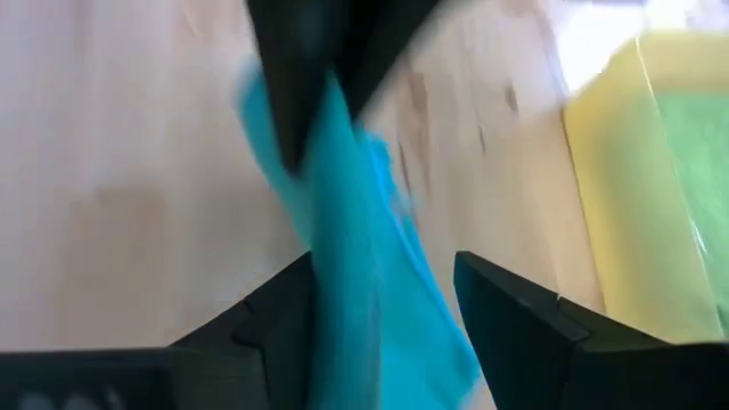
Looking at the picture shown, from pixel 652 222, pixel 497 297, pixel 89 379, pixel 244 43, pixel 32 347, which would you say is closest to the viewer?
pixel 89 379

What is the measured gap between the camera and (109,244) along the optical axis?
0.599 ft

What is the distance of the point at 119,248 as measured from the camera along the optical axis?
183mm

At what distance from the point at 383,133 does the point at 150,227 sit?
5.41 inches

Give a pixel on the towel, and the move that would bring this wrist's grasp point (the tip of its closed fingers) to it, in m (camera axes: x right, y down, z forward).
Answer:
(354, 216), offset (-0.013, -0.016, -0.022)

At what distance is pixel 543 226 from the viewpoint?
0.230 metres

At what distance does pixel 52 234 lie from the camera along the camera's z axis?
7.04 inches

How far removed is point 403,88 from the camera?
0.776ft

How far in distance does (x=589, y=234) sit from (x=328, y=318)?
0.214m

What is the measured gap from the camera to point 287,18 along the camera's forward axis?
7.9 centimetres

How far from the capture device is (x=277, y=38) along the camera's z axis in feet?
0.276

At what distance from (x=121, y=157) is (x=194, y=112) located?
0.146ft

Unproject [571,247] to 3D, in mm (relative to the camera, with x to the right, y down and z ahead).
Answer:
(130, 27, 230)

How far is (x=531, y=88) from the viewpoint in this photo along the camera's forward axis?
25.5cm

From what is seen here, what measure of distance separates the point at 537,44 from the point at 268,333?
28.5 cm

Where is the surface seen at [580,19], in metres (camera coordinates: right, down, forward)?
(0.166, -0.142, 0.281)

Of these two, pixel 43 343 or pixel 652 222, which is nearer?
pixel 43 343

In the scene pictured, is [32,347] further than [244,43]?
No
